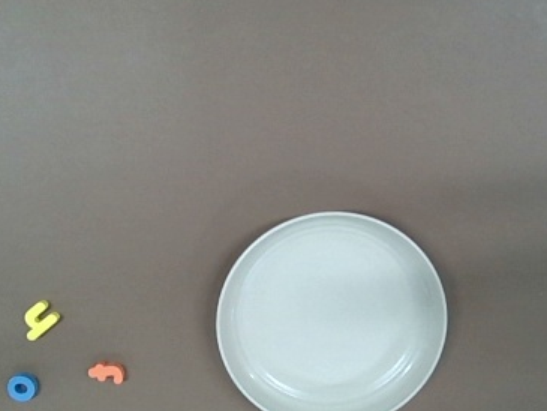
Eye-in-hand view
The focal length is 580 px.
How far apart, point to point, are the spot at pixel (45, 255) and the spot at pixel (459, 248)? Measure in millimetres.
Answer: Roughly 363 mm
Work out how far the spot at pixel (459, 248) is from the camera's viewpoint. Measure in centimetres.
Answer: Roughly 50.7 cm
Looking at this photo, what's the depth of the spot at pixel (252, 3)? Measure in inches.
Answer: Roughly 18.6 in
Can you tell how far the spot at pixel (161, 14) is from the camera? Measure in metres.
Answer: Roughly 0.475 m
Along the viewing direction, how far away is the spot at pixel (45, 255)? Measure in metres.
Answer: Roughly 0.507 m
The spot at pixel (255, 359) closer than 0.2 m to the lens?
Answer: No
